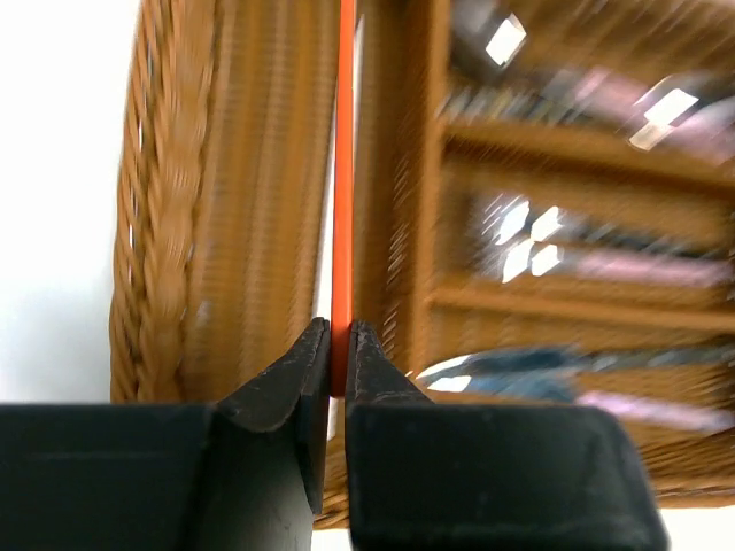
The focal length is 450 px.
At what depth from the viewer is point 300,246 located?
246 millimetres

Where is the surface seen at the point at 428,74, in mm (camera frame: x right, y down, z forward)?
(33, -97, 211)

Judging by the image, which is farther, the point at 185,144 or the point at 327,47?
the point at 327,47

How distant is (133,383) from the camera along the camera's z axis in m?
0.175

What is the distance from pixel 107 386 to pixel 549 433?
0.802 feet

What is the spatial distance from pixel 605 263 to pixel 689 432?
13.4 centimetres

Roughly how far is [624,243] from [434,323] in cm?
14.1

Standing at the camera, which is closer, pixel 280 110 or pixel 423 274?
pixel 423 274

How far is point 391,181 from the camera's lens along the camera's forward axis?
0.847 feet

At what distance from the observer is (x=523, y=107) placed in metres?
0.272

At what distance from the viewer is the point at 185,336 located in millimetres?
228

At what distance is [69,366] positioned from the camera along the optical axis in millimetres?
223

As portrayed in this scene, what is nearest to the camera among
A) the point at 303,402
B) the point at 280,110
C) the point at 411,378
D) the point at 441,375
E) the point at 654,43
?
the point at 303,402

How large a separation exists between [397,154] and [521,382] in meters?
0.158

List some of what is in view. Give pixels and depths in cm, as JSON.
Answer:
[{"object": "brown wicker tray", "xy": [162, 230], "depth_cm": 19.1}, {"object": "thin red chopstick", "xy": [342, 172], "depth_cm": 14.5}]

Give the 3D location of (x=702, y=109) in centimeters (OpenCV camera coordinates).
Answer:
(21.9, -10.9, 28.4)

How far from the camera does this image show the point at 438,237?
0.876 feet

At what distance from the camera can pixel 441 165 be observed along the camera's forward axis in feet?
0.881
